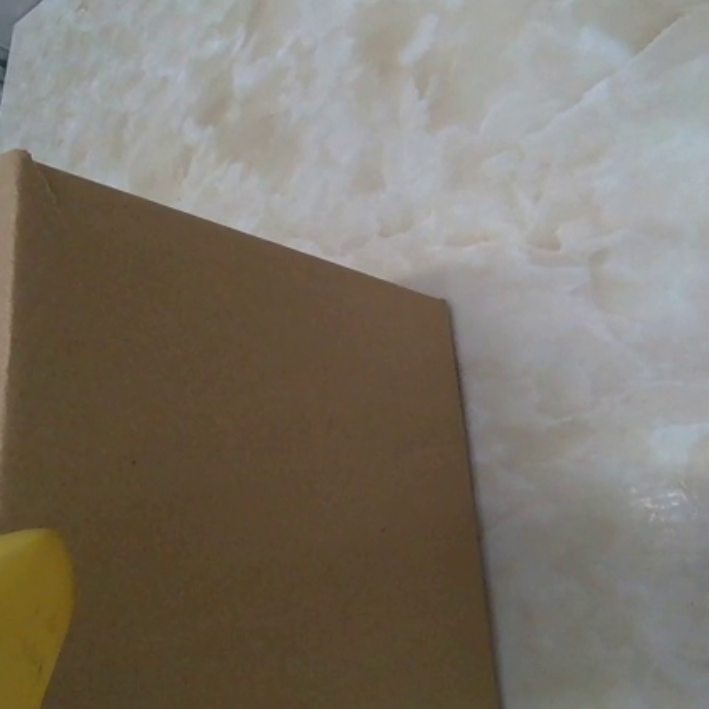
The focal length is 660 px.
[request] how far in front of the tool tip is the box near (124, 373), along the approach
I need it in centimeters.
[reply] 5.4 cm
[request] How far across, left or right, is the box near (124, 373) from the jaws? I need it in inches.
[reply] 2.3 in to the left
